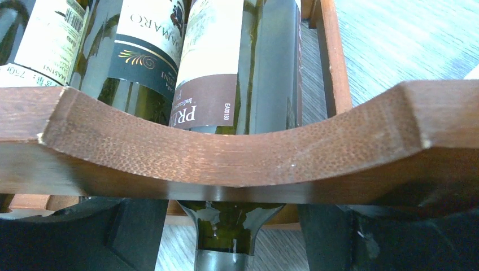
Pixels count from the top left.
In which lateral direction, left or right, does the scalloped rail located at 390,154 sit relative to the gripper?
right
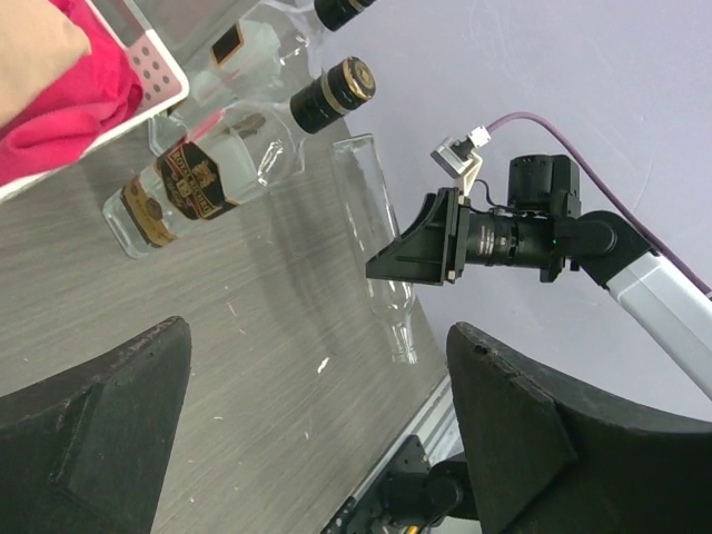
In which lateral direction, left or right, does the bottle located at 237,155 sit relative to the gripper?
left
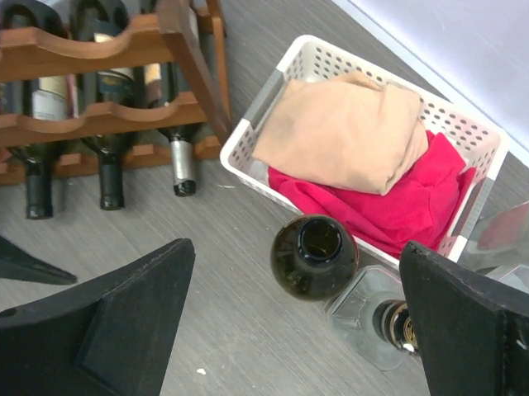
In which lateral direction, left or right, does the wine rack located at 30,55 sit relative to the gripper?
left
